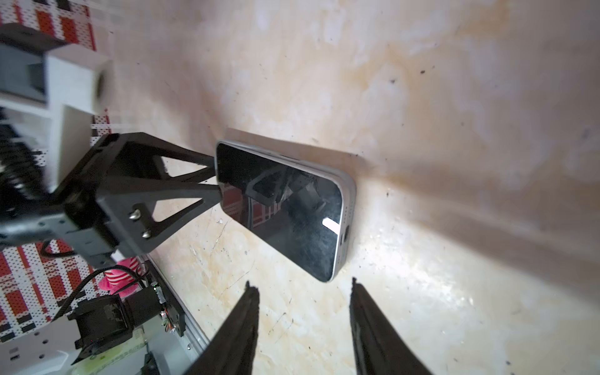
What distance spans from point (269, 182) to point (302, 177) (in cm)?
3.5

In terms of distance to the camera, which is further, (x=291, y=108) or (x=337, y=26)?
(x=291, y=108)

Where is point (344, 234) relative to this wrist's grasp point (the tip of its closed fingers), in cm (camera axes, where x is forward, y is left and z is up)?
(4.1, -2.7, 1.9)

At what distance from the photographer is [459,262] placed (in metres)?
0.106

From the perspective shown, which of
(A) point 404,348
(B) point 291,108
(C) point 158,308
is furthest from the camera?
(C) point 158,308

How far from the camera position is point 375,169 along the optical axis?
0.123 metres

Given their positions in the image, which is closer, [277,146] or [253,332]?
[253,332]

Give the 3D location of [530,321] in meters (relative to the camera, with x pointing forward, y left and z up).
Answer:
(0.093, -0.100, -0.058)

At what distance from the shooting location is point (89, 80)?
12.4 cm

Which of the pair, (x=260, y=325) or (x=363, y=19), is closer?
(x=363, y=19)

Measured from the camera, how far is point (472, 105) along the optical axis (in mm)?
90

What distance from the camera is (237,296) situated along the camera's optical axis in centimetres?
26.7

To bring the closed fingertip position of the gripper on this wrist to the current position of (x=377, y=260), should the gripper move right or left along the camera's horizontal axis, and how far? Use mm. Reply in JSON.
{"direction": "right", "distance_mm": 48}

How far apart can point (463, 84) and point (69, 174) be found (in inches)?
9.89

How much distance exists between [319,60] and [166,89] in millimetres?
249

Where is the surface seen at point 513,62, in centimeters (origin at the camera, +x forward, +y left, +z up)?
(8.1, -8.1, 4.4)

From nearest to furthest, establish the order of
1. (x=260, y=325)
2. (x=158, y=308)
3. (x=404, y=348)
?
(x=404, y=348)
(x=260, y=325)
(x=158, y=308)

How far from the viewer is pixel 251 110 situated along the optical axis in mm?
179

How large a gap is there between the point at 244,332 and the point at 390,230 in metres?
0.091

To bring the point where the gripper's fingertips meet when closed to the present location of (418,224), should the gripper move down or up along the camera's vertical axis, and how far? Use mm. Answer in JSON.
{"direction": "up", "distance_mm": 29}

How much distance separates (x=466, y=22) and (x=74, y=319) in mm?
597

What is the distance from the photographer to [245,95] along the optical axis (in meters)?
0.180

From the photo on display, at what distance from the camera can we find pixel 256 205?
179 mm

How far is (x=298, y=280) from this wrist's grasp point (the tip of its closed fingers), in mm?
97

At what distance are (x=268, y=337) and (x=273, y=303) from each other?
0.050 m

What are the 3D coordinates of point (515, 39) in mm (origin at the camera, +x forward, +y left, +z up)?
(79, -80, 51)

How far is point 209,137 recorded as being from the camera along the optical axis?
23.3cm
